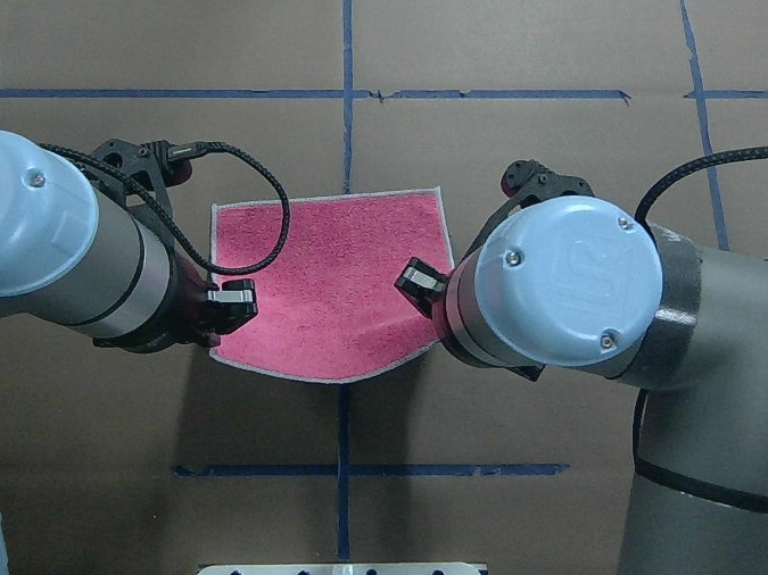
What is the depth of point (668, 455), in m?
0.383
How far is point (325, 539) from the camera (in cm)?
73.5
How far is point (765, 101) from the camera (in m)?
0.896
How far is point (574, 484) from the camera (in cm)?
75.5
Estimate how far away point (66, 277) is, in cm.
39.0
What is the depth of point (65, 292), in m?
0.402
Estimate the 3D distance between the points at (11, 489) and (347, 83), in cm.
53.0
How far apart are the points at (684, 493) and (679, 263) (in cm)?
10.7
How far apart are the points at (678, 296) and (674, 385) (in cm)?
4.8
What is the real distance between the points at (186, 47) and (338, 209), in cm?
27.0
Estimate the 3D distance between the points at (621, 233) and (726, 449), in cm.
11.3
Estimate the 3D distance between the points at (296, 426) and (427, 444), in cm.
12.7
